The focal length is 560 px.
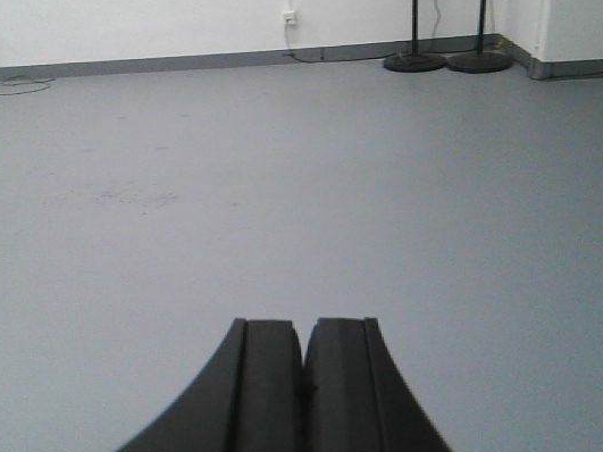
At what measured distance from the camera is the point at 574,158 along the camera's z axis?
2177 millimetres

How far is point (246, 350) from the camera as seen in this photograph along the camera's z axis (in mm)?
135

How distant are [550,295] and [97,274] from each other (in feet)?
4.287

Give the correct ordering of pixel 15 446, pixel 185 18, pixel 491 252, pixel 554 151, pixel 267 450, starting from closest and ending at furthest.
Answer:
pixel 267 450
pixel 15 446
pixel 491 252
pixel 554 151
pixel 185 18

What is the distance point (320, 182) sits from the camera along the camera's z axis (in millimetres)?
2171

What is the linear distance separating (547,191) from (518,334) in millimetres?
794

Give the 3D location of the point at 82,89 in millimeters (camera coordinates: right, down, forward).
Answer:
(-1381, -864, 3546)

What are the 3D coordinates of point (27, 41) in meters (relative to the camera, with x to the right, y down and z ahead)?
(-1.804, -1.219, 3.714)

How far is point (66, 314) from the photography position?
5.145 ft

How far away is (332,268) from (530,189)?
2.744 feet

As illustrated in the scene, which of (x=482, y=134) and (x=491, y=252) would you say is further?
(x=482, y=134)

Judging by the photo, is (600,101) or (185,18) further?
(185,18)

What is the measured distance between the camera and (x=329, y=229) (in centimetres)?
185.7

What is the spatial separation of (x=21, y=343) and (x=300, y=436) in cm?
157.2

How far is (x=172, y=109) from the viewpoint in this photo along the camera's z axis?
10.063 feet

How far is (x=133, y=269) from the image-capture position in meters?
1.733

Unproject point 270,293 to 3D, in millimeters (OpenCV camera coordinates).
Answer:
(-86, 191, 1580)

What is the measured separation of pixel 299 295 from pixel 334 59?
254.8cm

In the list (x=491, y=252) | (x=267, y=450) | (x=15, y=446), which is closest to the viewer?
(x=267, y=450)

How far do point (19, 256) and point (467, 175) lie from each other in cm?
160.4

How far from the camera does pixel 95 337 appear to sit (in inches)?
57.88

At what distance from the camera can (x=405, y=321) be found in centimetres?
143.9

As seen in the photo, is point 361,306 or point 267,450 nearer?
point 267,450
